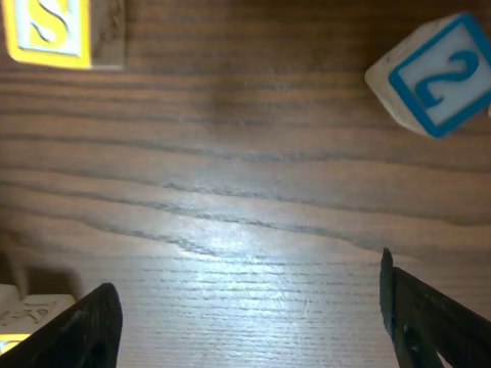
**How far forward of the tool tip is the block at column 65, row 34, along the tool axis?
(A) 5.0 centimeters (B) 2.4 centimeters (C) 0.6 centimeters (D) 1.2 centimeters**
(A)

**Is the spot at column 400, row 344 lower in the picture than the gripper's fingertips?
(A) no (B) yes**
(B)

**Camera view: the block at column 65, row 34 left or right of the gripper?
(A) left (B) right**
(A)

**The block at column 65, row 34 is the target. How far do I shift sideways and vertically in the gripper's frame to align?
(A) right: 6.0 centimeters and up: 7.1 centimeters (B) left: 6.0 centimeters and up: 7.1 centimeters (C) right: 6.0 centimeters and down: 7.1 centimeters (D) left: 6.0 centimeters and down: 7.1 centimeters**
(B)

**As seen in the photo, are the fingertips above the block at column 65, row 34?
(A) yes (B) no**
(B)

